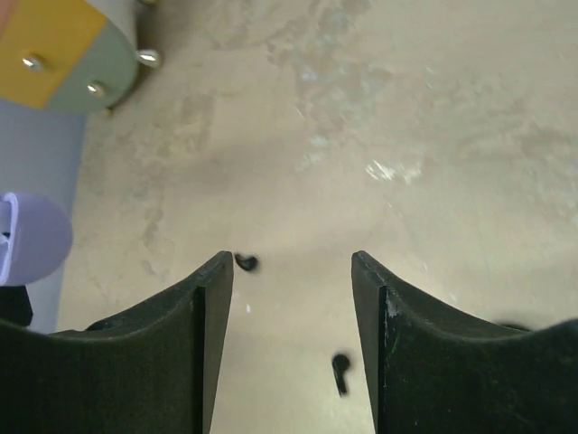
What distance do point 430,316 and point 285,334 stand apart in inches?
9.96

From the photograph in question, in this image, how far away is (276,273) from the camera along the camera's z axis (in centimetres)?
33.4

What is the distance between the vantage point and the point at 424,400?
69 mm

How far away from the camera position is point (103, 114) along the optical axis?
0.633 m

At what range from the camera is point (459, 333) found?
2.58 inches

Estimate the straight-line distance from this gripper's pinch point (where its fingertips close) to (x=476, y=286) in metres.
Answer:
0.147

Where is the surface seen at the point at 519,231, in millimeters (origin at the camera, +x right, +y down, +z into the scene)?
(141, 6, 220)

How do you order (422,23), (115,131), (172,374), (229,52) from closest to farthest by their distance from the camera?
1. (172,374)
2. (422,23)
3. (229,52)
4. (115,131)

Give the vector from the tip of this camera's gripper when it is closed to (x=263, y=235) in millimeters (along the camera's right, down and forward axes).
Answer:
(-30, -2, 202)

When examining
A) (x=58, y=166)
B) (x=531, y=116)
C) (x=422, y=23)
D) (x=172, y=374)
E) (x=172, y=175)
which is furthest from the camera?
(x=58, y=166)

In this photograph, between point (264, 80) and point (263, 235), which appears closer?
point (263, 235)

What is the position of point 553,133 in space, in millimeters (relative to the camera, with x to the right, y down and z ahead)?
(159, -54, 216)

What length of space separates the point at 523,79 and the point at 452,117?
48mm

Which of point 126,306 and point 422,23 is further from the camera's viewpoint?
point 126,306

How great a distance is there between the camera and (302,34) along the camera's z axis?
35.8 cm

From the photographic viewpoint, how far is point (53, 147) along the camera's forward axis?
66.9 centimetres

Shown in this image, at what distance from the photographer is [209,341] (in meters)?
0.110

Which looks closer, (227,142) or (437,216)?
(437,216)

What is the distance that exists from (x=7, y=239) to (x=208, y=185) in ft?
0.817

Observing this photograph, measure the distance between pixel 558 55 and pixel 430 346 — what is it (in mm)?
245

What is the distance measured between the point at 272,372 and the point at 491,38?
1.045 ft

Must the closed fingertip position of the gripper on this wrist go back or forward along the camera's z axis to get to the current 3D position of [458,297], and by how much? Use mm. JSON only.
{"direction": "forward", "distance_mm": 86}

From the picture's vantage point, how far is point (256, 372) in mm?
332

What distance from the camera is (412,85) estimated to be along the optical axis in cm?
27.7

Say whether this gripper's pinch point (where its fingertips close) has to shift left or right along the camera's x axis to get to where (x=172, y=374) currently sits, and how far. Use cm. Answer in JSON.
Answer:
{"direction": "left", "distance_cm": 2.6}

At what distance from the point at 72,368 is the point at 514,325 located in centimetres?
23.7

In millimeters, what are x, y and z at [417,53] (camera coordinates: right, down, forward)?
(97, -132, 278)
